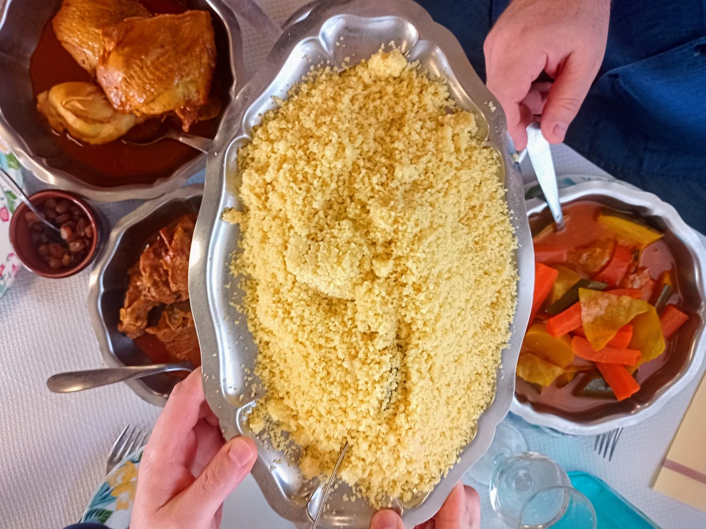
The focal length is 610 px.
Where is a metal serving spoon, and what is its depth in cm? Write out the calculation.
Location: (109, 376)
Edge pixels: (46, 384), (192, 365)
Span in the image = sqrt((192 - 46)^2 + (384 - 365)^2) = 147 px
Actual span: about 13.7 cm
Depth = focal length * actual span / span in the image = 610 * 13.7 / 147 = 56.9 cm
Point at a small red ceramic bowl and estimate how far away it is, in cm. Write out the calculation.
Location: (30, 247)
Edge pixels: (10, 243), (99, 226)
Span in the image = sqrt((99 - 10)^2 + (243 - 226)^2) = 91 px
Actual span: about 8.4 cm
Depth = focal length * actual span / span in the image = 610 * 8.4 / 91 = 56.3 cm
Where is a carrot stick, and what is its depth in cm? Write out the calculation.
Location: (604, 353)
Edge pixels: (571, 346), (639, 360)
Span in the image = sqrt((639 - 571)^2 + (360 - 346)^2) = 69 px
Actual span: about 7.0 cm
Depth = focal length * actual span / span in the image = 610 * 7.0 / 69 = 61.9 cm
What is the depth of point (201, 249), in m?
0.473
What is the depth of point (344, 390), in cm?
46.8
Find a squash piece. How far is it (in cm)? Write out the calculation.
Location: (607, 314)
Edge pixels: (582, 322), (646, 302)
Span in the image = sqrt((646 - 582)^2 + (322 - 302)^2) = 67 px
Actual span: about 6.7 cm
Depth = focal length * actual span / span in the image = 610 * 6.7 / 67 = 61.0 cm
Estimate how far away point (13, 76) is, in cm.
57.1
